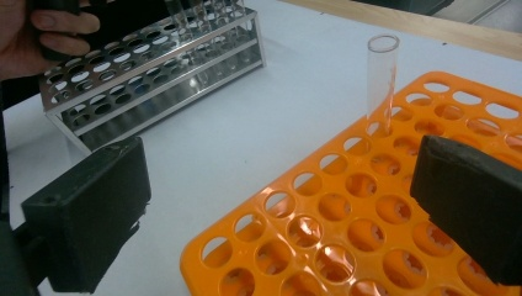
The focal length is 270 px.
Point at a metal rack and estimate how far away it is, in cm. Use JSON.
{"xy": [104, 78], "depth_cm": 27.3}
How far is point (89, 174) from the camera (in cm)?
6.5
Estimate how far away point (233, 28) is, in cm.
32.0
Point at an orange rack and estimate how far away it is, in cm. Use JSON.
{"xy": [333, 234], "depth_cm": 14.3}
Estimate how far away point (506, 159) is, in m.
0.155
